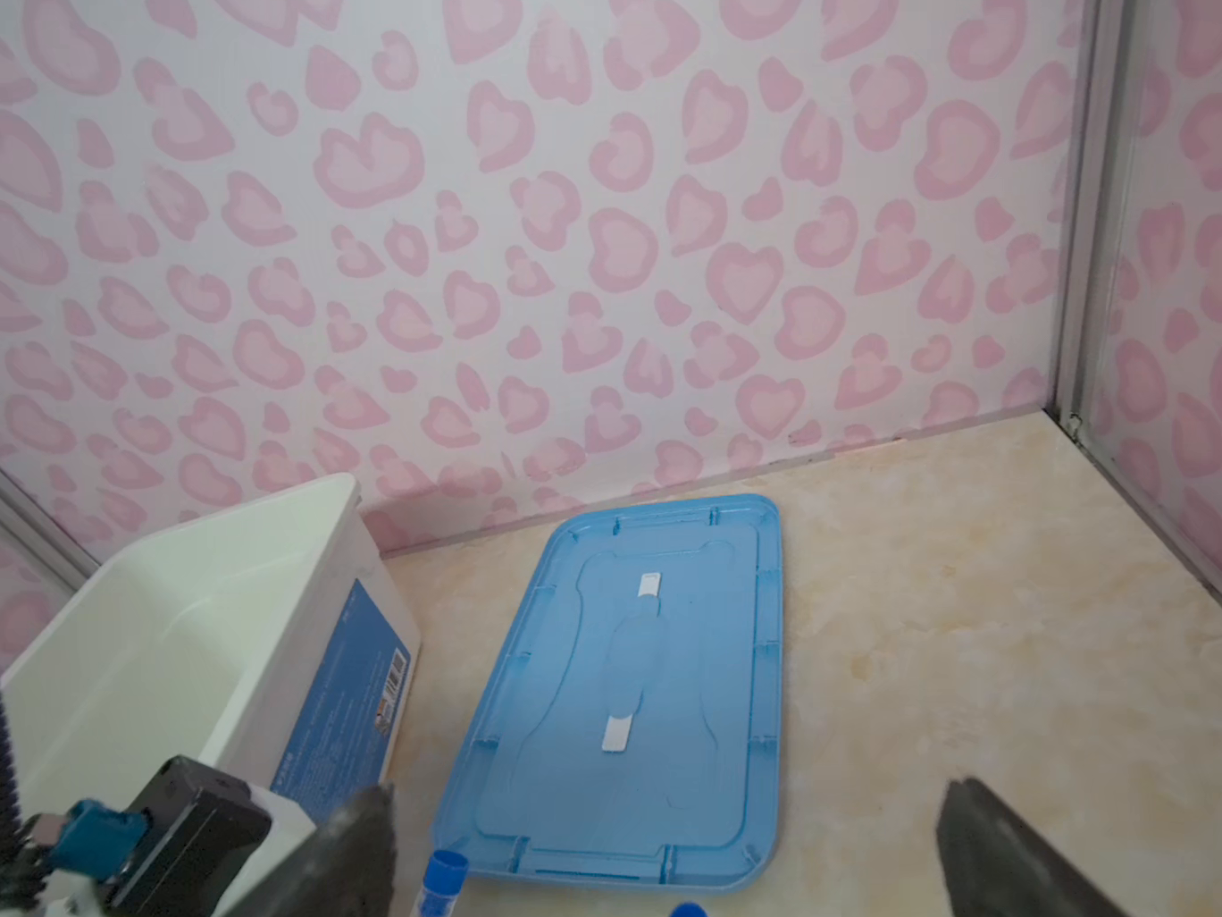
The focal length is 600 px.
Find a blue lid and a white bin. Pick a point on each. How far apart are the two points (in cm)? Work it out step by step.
Blue lid: at (613, 778), depth ≈ 42.4 cm
White bin: at (179, 659), depth ≈ 54.6 cm
Offset in the image plane ≈ 40.8 cm
Depth offset = 54.6 - 42.4 = 12.2 cm
Straight-line distance = √(offset in the image plane² + depth offset²) = √(40.8² + 12.2²) = 42.6 cm
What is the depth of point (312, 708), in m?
0.406
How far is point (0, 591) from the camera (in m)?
0.711
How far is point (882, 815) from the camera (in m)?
0.364
